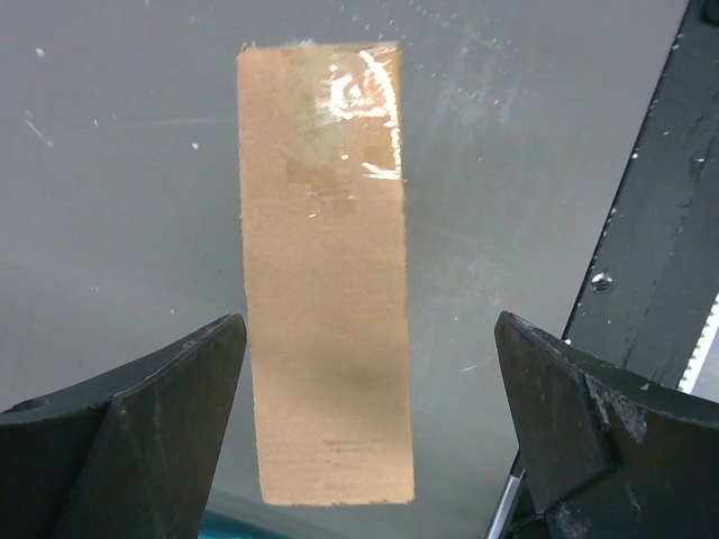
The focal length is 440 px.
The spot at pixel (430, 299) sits 430 millimetres from the camera.
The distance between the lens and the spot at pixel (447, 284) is 428 millimetres.
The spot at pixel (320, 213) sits 167 millimetres from the camera.
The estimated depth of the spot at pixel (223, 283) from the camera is 445 millimetres.
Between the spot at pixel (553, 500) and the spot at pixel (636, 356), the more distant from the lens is the spot at pixel (636, 356).
